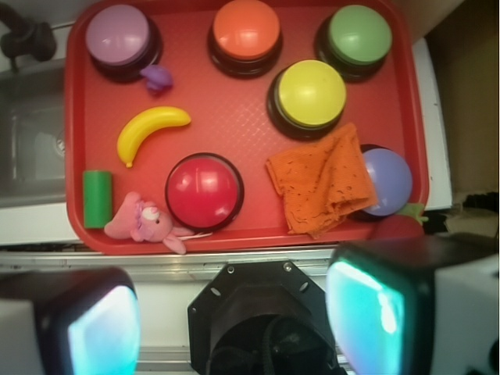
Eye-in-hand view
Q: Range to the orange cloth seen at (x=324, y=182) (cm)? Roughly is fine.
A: roughly 26 centimetres
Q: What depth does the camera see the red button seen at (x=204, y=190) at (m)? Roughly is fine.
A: roughly 0.26 metres
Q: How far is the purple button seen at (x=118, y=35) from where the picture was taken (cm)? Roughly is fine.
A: roughly 26 centimetres
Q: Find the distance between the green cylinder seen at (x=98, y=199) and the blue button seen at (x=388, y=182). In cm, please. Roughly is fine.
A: roughly 30 centimetres
